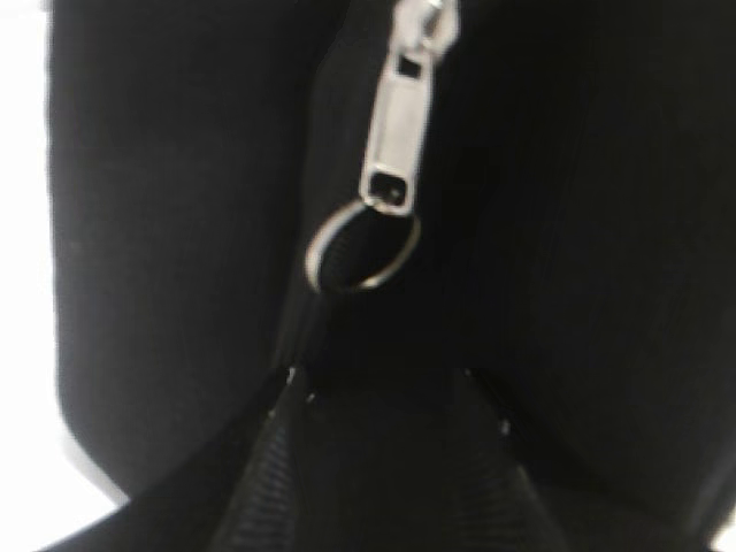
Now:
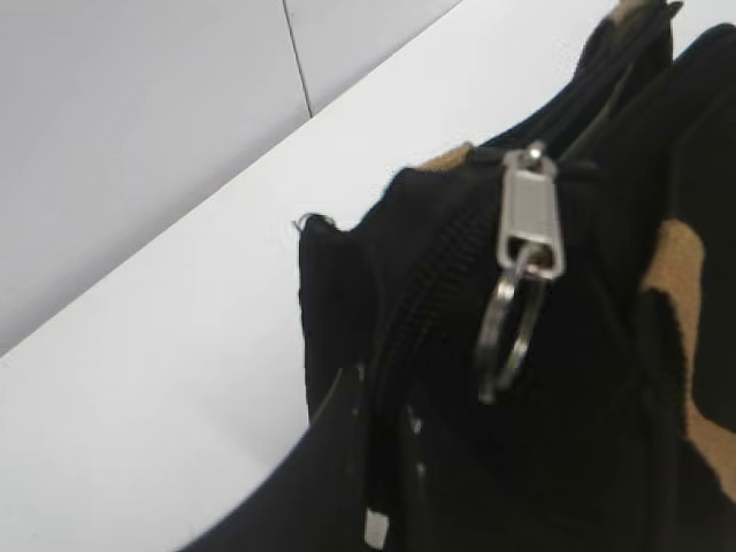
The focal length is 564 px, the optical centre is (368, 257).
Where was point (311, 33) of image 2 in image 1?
out of view
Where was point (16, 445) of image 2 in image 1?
out of view
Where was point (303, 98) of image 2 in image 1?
out of view
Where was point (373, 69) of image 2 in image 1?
out of view
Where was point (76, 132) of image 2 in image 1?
out of view
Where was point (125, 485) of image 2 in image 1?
out of view
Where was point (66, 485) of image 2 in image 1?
out of view
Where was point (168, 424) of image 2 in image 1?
out of view
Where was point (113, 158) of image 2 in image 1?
out of view
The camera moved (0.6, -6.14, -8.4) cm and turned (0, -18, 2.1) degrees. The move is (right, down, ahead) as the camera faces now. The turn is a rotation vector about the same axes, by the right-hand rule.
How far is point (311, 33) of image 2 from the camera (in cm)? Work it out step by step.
Same point in image 1: out of view, so can't triangulate
Depth ≈ 49.5 cm
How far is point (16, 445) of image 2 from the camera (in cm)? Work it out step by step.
Same point in image 1: out of view, so can't triangulate
Depth ≈ 30.9 cm
